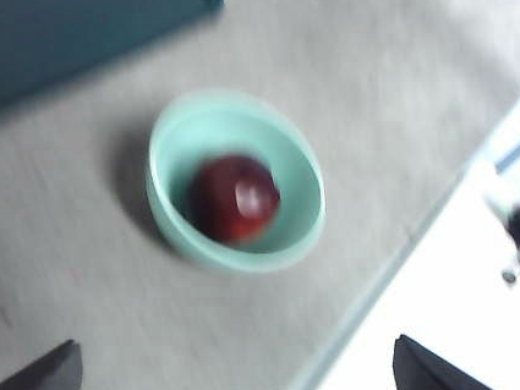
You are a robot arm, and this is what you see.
Quick check: is the red-and-yellow apple-like fruit near (234, 193) narrow enough for fingers that open to 79 millimeters?
yes
What should the robot do to move the bowl near (203, 126) to where the red-and-yellow apple-like fruit near (234, 193) is? Give the distances along the camera's left/right, up/down and forward/back. Roughly is fine.
right 21 millimeters, down 48 millimeters and back 36 millimeters
